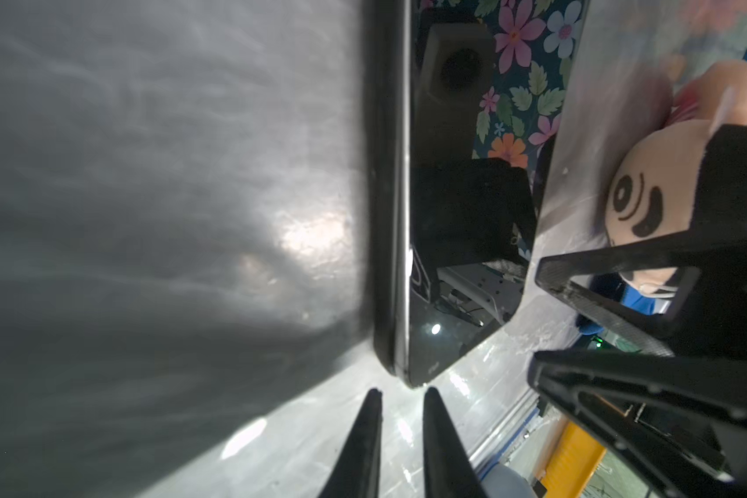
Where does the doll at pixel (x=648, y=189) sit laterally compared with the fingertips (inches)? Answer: Should be 5.9 inches right.
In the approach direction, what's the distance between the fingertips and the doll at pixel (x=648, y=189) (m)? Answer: Still 0.108 meters.
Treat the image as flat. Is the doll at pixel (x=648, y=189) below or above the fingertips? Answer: The doll at pixel (x=648, y=189) appears above the fingertips in the image.
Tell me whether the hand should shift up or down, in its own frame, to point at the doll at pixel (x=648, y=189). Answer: Move the gripper up.
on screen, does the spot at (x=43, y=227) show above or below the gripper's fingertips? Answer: The spot at (x=43, y=227) appears above the gripper's fingertips in the picture.
